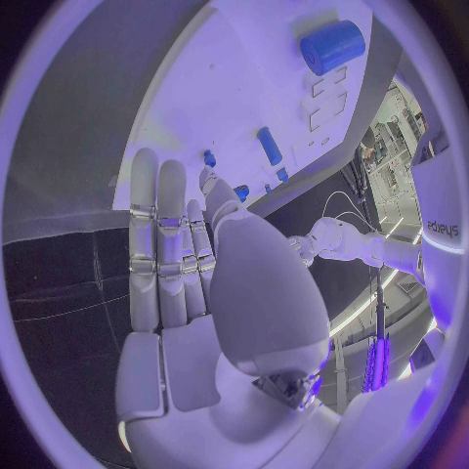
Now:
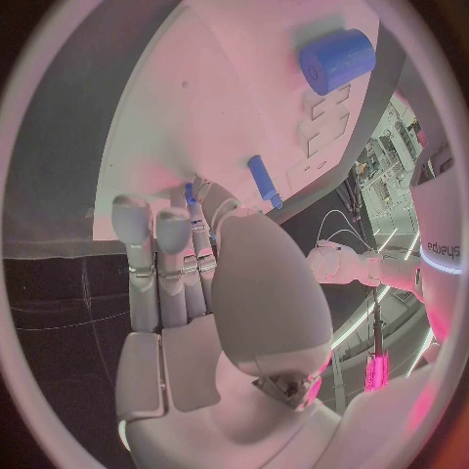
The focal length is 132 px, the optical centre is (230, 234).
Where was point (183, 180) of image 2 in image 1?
[202, 148]
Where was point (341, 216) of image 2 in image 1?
[346, 198]
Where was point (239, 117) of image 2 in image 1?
[251, 94]
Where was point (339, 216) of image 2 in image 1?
[344, 198]
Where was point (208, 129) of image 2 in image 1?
[226, 103]
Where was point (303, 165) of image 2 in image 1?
[307, 140]
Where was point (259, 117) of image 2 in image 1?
[267, 94]
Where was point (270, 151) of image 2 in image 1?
[276, 125]
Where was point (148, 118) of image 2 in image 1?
[178, 91]
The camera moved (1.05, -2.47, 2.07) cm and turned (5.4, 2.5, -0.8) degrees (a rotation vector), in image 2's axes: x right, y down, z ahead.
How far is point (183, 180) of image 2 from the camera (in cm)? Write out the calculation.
Same point in image 1: (202, 148)
Lens distortion: too large to triangulate
Depth ~ 13.2 cm
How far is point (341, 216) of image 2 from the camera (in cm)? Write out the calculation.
Same point in image 1: (346, 198)
Lens distortion: too large to triangulate
Depth ~ 61.0 cm
